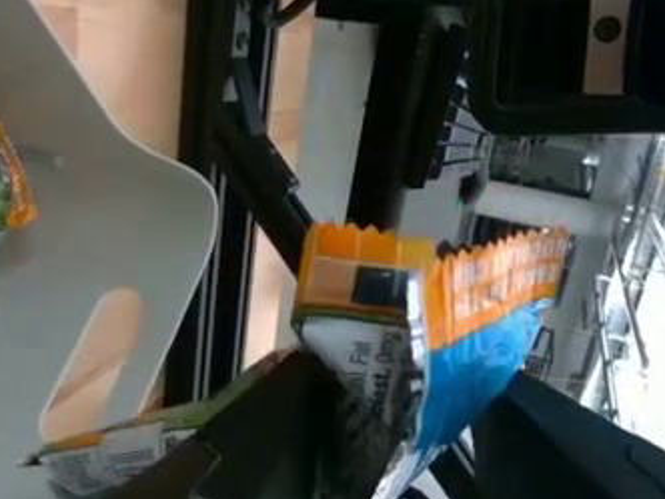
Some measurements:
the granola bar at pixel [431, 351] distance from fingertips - 2.9 cm
